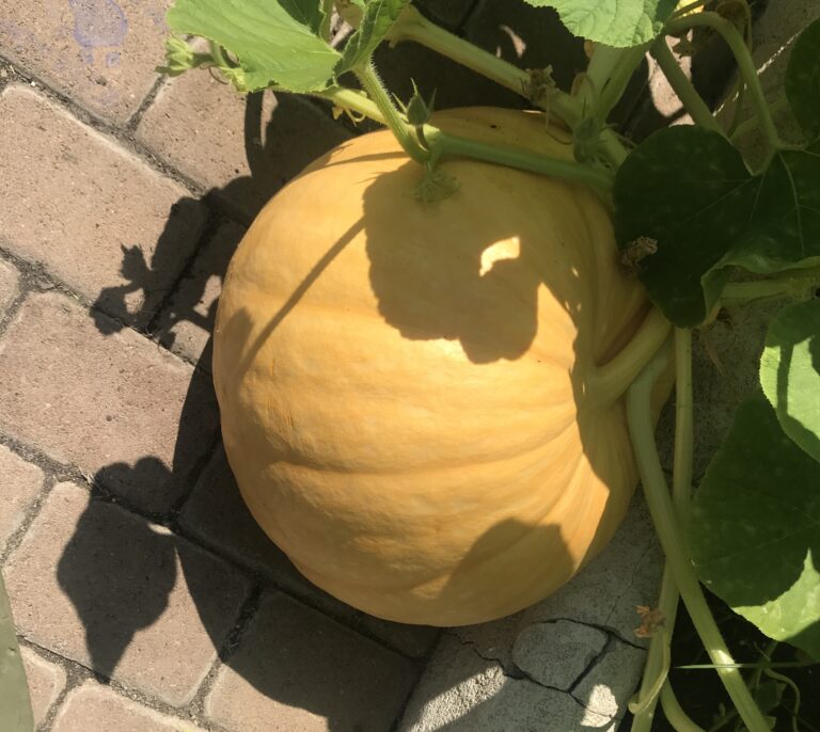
Prompt: Estimate the distance from the camera to the green pumpkin leaf at pixel (683, 216). (Unit: m)
Response: 1.207m.

Prompt: In this picture, how far from the camera is the surface at (413, 322), in m?
Response: 1.183m.

Prompt: how far away is the leaf stalk at pixel (516, 159) from the camera in this shot
(Unit: m)
Response: 1.197m.

Prompt: Let me check the distance from the large pale orange pumpkin at pixel (427, 378) to the leaf stalk at pixel (516, 159). (Unit: m)
Response: 0.207m.

Prompt: what is distance of the large pale orange pumpkin at pixel (427, 378) to the camera
(Unit: m)
Response: 1.182m.

